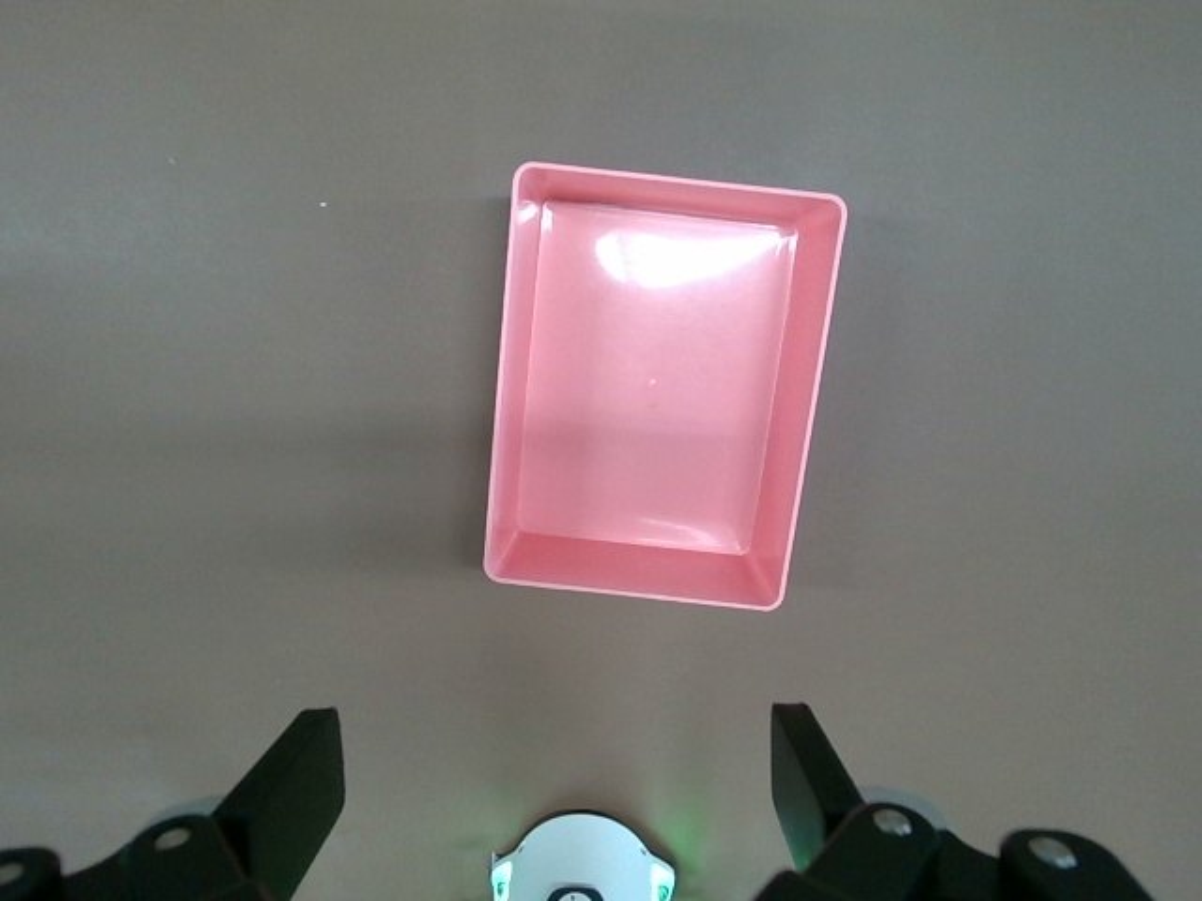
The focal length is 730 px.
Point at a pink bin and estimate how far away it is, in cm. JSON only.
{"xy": [669, 299], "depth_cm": 62.9}
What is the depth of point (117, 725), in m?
0.735
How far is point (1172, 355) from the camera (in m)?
0.625
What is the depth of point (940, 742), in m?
0.713
